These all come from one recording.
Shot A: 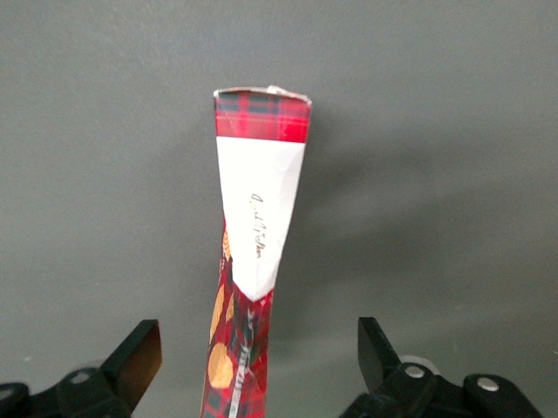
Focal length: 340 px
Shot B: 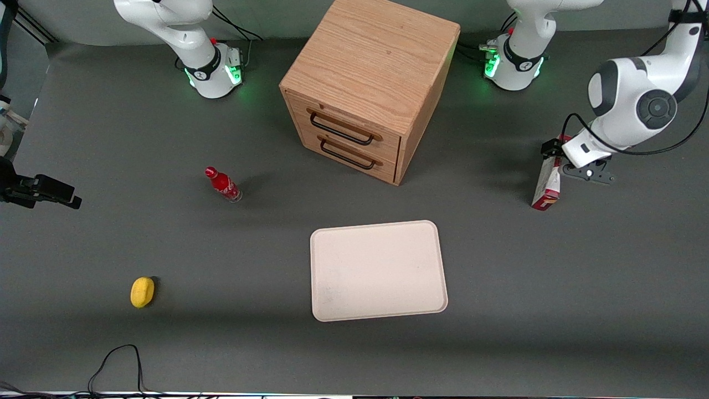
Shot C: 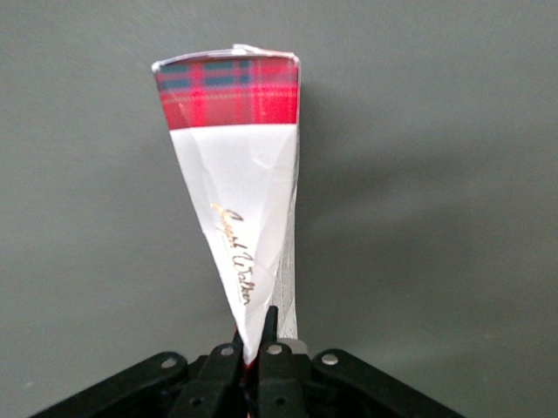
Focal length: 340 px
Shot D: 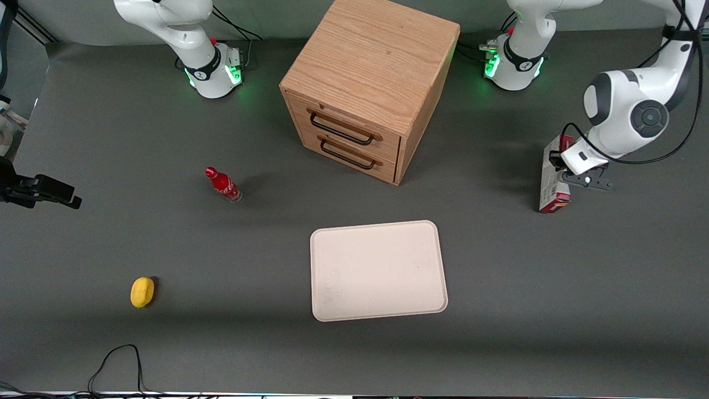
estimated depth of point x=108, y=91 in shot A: 23.2 cm
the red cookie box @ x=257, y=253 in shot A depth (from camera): 15.3 cm
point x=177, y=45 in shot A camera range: 22.3 cm
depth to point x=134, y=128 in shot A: 24.1 cm
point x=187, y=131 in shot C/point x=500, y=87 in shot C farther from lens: Point x=500, y=87 in shot C
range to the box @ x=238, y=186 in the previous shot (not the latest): 12.1 cm
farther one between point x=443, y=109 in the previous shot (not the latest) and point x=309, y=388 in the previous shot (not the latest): Point x=443, y=109 in the previous shot (not the latest)
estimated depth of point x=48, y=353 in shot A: 30.7 cm
